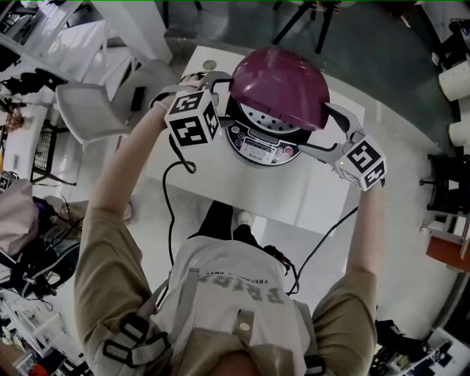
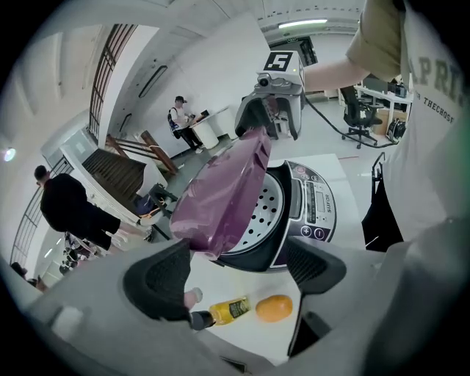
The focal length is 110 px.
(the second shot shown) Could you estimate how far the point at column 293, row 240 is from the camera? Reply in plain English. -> 8 centimeters, roughly.
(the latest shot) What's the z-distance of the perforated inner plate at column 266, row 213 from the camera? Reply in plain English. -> It's 25 centimeters away.
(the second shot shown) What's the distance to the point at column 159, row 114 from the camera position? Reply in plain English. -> Depth: 277 centimeters.
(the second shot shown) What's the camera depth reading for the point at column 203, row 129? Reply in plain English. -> Its depth is about 251 centimeters.
